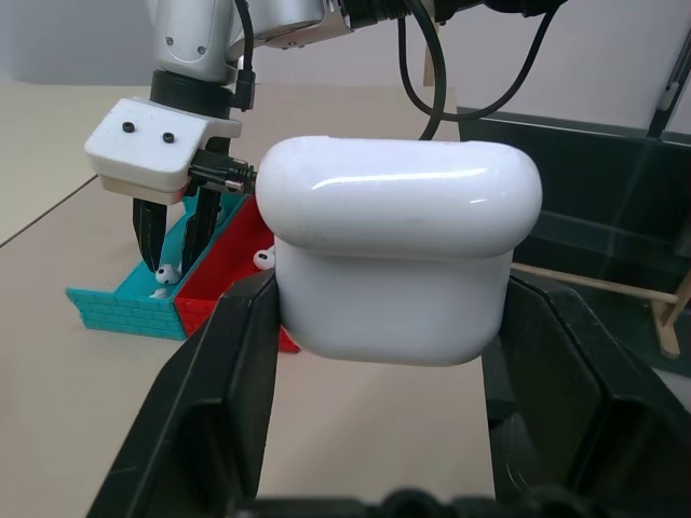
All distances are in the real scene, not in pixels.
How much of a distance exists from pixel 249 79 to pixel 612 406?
25.4cm

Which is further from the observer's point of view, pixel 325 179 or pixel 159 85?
pixel 159 85

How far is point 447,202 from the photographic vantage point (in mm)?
70

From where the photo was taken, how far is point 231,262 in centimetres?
30.2

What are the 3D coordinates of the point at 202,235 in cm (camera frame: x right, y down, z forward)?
(-9.8, -1.7, 28.9)

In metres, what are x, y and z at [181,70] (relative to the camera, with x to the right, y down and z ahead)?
(-0.093, -0.108, 0.240)

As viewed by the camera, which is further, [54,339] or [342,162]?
[54,339]

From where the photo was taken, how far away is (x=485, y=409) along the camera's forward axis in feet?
0.685

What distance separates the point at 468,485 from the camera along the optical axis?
6.99 inches

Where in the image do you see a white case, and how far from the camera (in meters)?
(400,260), 0.081 meters

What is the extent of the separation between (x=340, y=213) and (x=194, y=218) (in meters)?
0.237

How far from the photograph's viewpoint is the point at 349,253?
0.078m

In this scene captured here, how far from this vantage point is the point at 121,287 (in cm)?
27.6

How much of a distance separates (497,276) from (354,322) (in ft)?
0.097

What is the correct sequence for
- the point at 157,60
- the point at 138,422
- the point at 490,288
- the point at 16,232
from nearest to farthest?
1. the point at 138,422
2. the point at 490,288
3. the point at 157,60
4. the point at 16,232

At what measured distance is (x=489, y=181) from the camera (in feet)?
0.230

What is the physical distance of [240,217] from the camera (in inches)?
12.36

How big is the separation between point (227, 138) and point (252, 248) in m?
0.086
